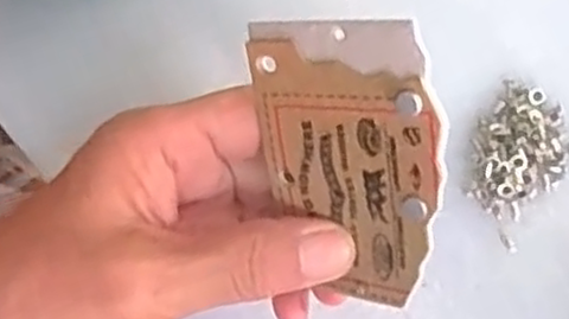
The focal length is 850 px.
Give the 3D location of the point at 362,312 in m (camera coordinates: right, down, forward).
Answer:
(0.026, 0.052, 0.291)

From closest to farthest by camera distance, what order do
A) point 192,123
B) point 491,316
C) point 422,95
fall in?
point 422,95, point 192,123, point 491,316

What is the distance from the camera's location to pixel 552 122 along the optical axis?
1.050 ft

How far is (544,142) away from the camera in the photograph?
314mm

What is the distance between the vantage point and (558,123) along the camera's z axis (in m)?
0.321

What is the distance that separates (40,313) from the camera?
22.8 centimetres

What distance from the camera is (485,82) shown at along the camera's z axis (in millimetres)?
331

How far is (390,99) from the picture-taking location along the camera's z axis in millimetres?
227

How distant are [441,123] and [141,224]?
0.088 metres

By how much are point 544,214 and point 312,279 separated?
10.6 cm

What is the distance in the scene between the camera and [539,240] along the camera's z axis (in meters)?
0.306

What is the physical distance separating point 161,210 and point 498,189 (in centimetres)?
13.0

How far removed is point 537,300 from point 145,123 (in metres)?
0.151

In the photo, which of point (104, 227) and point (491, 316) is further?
point (491, 316)

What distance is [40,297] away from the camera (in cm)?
22.8

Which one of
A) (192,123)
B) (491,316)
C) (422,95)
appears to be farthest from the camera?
(491,316)

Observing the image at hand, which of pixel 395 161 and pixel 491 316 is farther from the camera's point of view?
pixel 491 316

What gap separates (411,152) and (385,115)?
0.040 feet

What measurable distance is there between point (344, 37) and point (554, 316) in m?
0.135

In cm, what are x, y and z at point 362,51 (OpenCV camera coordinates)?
(2.1, -2.9, 22.7)

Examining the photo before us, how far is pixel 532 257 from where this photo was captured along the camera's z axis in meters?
0.304

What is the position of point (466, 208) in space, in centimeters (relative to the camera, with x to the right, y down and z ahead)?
(6.6, 1.8, 30.9)

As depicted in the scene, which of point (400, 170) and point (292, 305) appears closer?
point (400, 170)
